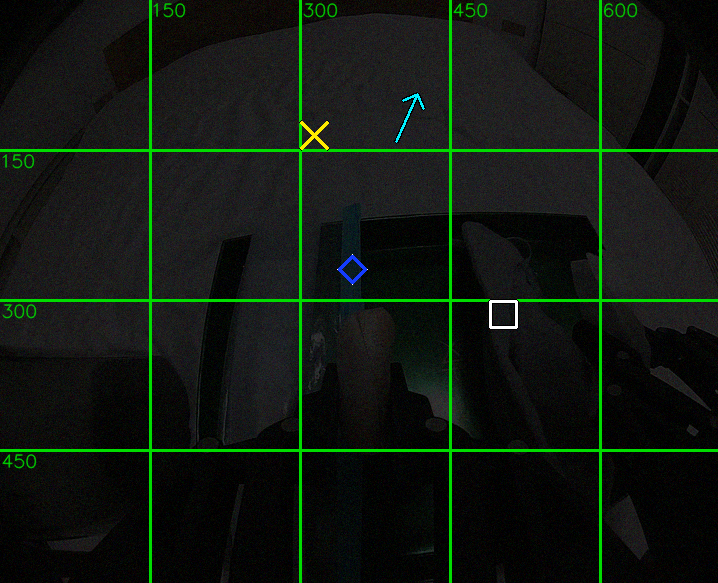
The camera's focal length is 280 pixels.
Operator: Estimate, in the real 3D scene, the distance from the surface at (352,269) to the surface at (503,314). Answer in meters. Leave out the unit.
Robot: 0.089
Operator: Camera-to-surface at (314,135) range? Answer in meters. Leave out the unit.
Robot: 0.275
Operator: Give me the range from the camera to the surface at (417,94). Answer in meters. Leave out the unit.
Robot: 0.337
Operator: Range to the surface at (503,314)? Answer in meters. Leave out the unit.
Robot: 0.138
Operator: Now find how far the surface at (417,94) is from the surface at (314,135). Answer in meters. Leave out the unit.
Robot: 0.205
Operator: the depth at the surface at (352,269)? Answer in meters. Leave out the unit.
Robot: 0.157
